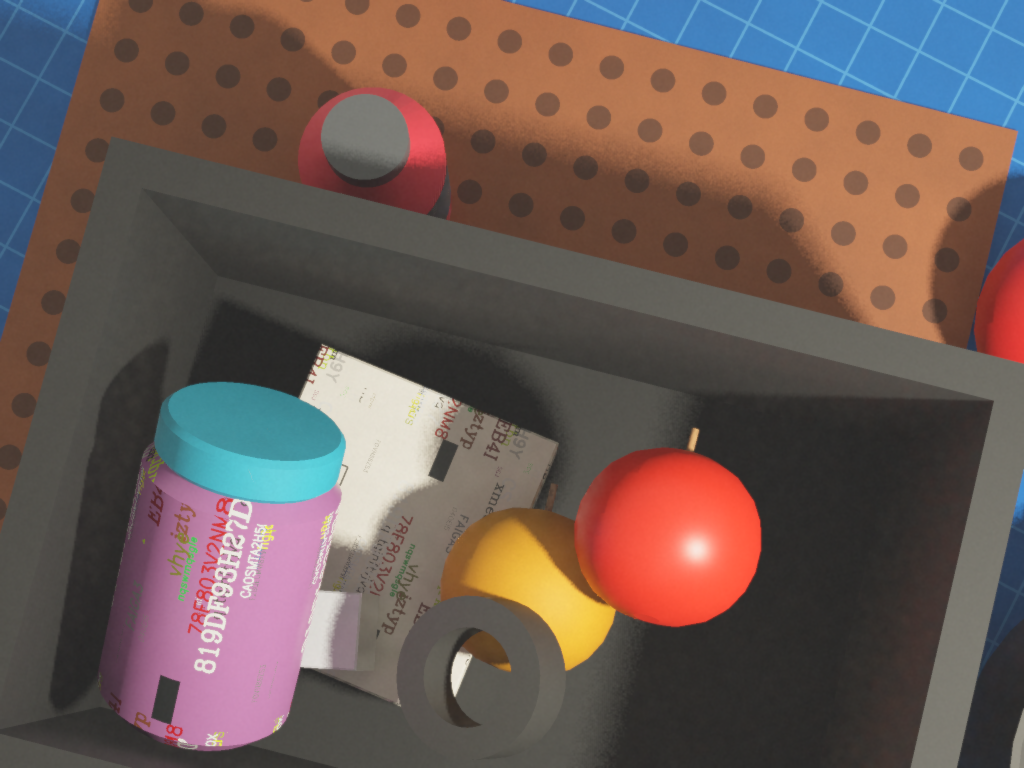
Question: Which is the far one, the cube at pixel (x=342, y=632) or the spot at (x=983, y=56)? Use a full sentence.
Answer: As for the cube at pixel (x=342, y=632) and the spot at (x=983, y=56), the farther away is the spot at (x=983, y=56).

Question: Is it the spot at (x=184, y=255) or the jar at pixel (x=221, y=565) that's farther from the camera? Use a full sentence.
Answer: Depth comparison of the spot at (x=184, y=255) and the jar at pixel (x=221, y=565): the farther is the spot at (x=184, y=255).

Question: Quick one: depth of the bottle at pixel (x=377, y=151)? Use a full sentence.
Answer: Seen from the camera, the bottle at pixel (x=377, y=151) lies at a depth of 69.8 centimetres.

Question: Report the depth value at the spot at (x=304, y=685). Use a full sentence.
Answer: From the lens, the spot at (x=304, y=685) is about 78.7 centimetres away.

Question: How far back from the lens is the spot at (x=266, y=225)? Use a full sentence.
Answer: The camera sees the spot at (x=266, y=225) at a depth of 65.0 centimetres.

Question: Depth reading at the spot at (x=850, y=613)? Tell me briefly.
Answer: The scene depth at the spot at (x=850, y=613) is 79.0 centimetres.

Question: what depth is the spot at (x=757, y=578) at
Use a full sentence.
Answer: The distance from the camera to the spot at (x=757, y=578) is 79.1 centimetres.

